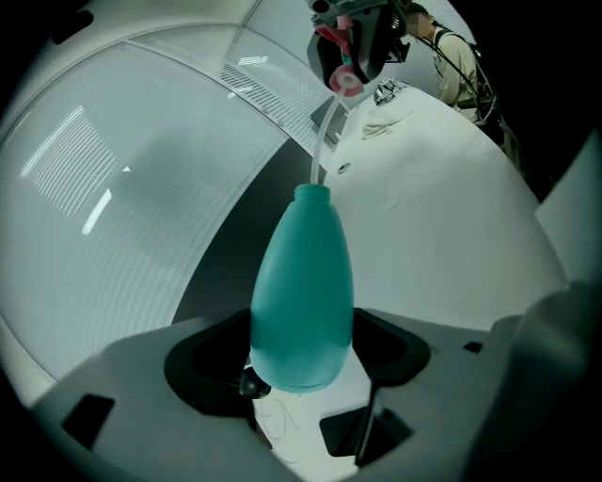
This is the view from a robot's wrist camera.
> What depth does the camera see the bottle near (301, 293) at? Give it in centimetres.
That's 6.4cm.
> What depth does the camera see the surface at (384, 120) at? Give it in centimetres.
That's 44.4cm.
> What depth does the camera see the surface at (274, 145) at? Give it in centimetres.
That's 54.3cm.
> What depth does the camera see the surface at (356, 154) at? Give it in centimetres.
That's 54.4cm.
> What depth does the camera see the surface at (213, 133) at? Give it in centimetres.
That's 38.7cm.
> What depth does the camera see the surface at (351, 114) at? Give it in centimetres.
That's 102.3cm.
